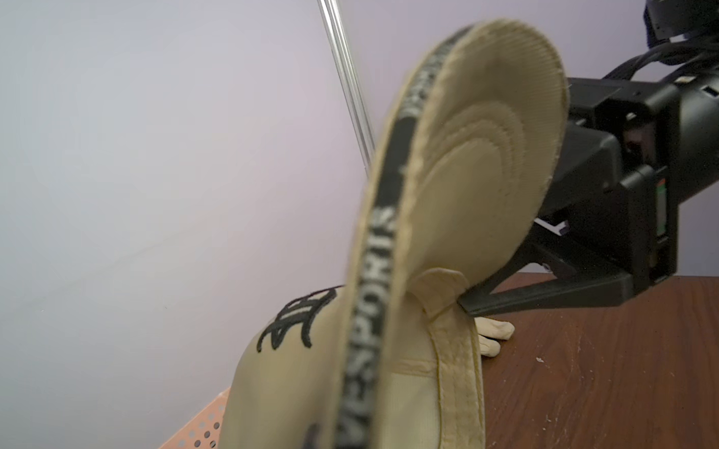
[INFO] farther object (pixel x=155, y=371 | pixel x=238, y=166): pixel x=238, y=166
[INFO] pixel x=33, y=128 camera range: 0.367 metres
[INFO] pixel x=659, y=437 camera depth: 0.336 metres
